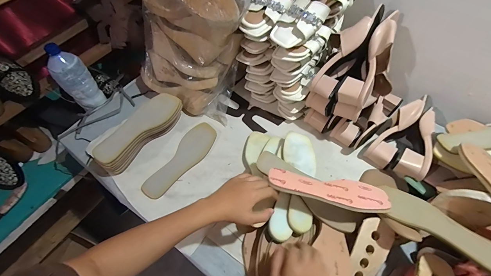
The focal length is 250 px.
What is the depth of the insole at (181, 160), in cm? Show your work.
Edges: (211, 126), (149, 198)
Real size ≈ 24.6 cm
Apparent size = √((211 − 149)² + (198 − 126)²) = 95 px
Depth = focal length × real size ÷ apparent size = 250 × 24.6 ÷ 95 = 64.7 cm
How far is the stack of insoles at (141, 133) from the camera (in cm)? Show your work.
Edges: (101, 167), (179, 98)
Real size ≈ 27.1 cm
Apparent size = √((179 − 101)² + (167 − 98)²) = 104 px
Depth = focal length × real size ÷ apparent size = 250 × 27.1 ÷ 104 = 65.1 cm
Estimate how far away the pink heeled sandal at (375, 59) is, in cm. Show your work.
Edges: (398, 11), (335, 114)
Real size ≈ 28.6 cm
Apparent size = √((398 − 335)² + (114 − 11)²) = 121 px
Depth = focal length × real size ÷ apparent size = 250 × 28.6 ÷ 121 = 59.1 cm
